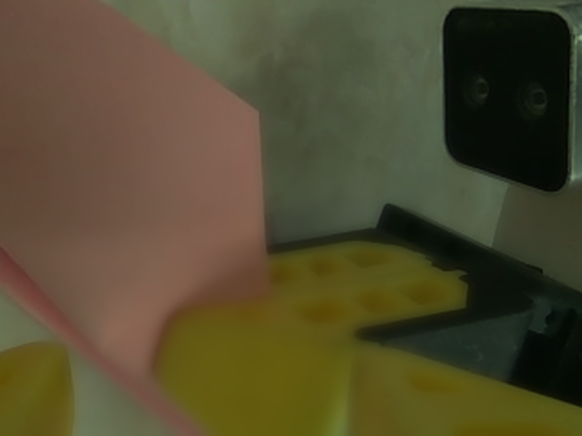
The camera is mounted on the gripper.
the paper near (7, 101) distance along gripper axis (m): 0.037
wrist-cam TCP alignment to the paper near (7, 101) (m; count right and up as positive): -0.034, 0.024
